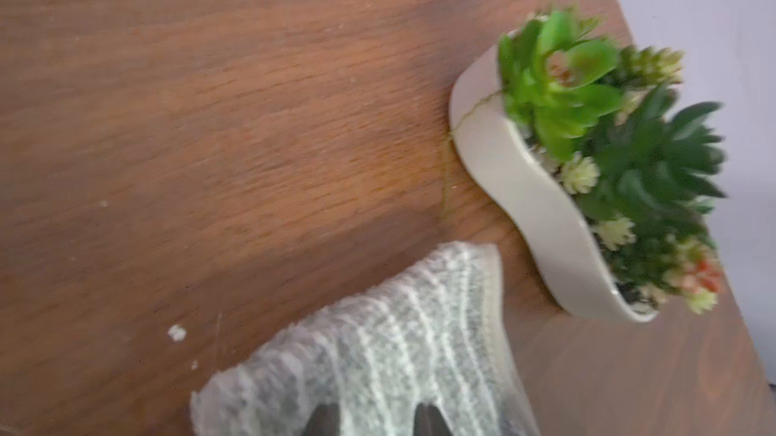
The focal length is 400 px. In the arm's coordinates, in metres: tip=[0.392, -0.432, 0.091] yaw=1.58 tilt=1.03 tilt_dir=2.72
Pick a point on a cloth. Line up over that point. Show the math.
Cloth: pixel (405, 345)
Where the gripper would land: (309, 390)
Error right in the image ≈ 0.038 m
Error up in the image ≈ 0.013 m
Image right, in the arm's axes = (cos(yaw), sin(yaw)) = (cos(1.58), sin(1.58)) = (-0.009, 1.000)
Image up, in the arm's axes = (-sin(yaw), cos(yaw)) = (-1.000, -0.009)
Move = error right × image right + error up × image up = 0.038 × (-0.009, 1.000) + 0.013 × (-1.000, -0.009) = (-0.013, 0.038) m
Goal = tip + move = (0.392, -0.432) + (-0.013, 0.038) = (0.379, -0.394) m
Distance to move = √((-0.013)² + 0.038²) = 0.040 m
Already lined up (within 0.02 m)? 0.040 ≥ 0.02, so no
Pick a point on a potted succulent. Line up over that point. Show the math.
Potted succulent: pixel (598, 166)
Where the gripper would land: (309, 390)
Error right in the image ≈ 0.113 m
Error up in the image ≈ 0.082 m
Image right, in the arm's axes = (cos(yaw), sin(yaw)) = (cos(1.58), sin(1.58)) = (-0.009, 1.000)
Image up, in the arm's axes = (-sin(yaw), cos(yaw)) = (-1.000, -0.009)
Move = error right × image right + error up × image up = 0.113 × (-0.009, 1.000) + 0.082 × (-1.000, -0.009) = (-0.083, 0.112) m
Goal = tip + move = (0.392, -0.432) + (-0.083, 0.112) = (0.309, -0.320) m
Distance to move = √((-0.083)² + 0.112²) = 0.139 m
Already lined up (within 0.02 m)? 0.139 ≥ 0.02, so no
